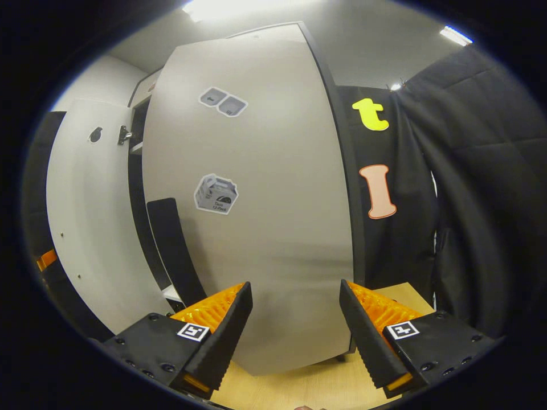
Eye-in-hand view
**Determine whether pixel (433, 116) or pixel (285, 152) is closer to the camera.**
Pixel (285, 152)

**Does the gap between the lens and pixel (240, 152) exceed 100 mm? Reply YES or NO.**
YES

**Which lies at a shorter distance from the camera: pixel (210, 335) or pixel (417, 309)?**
Pixel (210, 335)

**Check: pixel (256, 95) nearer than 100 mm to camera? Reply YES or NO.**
NO

